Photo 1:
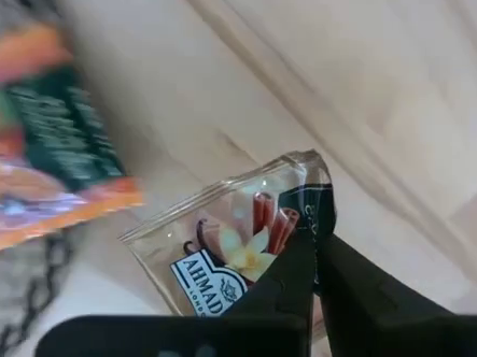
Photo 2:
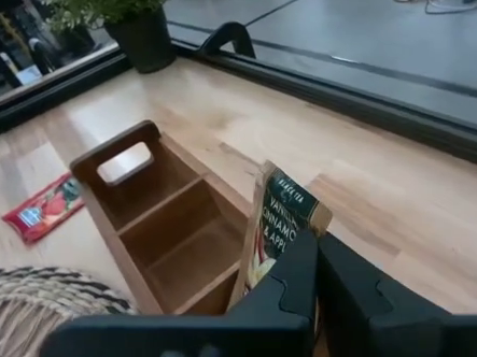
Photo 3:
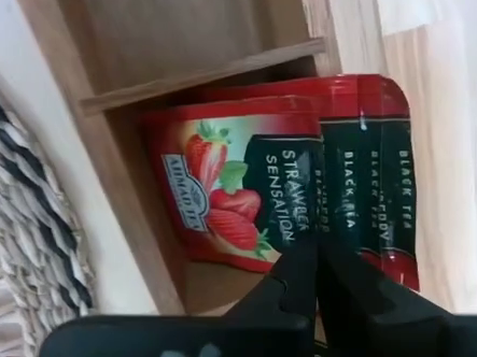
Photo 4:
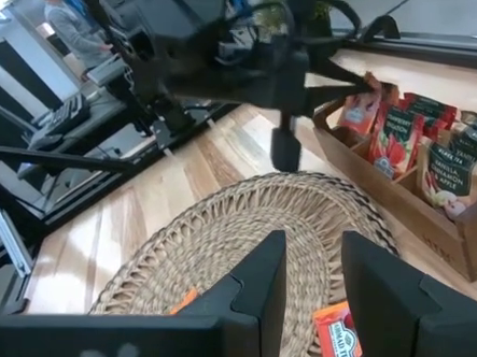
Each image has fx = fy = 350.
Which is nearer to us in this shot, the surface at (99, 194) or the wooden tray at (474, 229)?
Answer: The nearer one is the wooden tray at (474, 229).
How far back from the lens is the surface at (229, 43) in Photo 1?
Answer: Depth: 0.127 meters.
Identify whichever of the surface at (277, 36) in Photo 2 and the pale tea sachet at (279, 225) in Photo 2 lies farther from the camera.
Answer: The surface at (277, 36) in Photo 2 lies farther out.
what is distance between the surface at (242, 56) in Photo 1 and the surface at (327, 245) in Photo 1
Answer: roughly 0.076 meters
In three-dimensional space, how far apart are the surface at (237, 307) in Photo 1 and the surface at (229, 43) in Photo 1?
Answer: I'd say 0.096 meters.
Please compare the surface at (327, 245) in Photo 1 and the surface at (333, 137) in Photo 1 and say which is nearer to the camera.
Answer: The surface at (327, 245) in Photo 1 is closest.
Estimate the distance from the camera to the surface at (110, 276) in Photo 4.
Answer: 0.497 meters, roughly.
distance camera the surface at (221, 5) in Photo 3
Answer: Estimated at 0.134 meters.
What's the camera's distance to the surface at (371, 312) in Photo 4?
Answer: Its depth is about 0.077 meters.
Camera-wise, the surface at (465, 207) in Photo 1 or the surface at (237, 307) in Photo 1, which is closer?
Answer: The surface at (237, 307) in Photo 1, it seems.
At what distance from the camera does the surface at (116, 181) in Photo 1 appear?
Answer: Approximately 0.139 meters.
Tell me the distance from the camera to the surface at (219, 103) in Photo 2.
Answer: Roughly 0.418 meters.
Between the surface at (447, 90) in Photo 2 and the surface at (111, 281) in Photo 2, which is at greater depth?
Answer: The surface at (447, 90) in Photo 2 is further away.
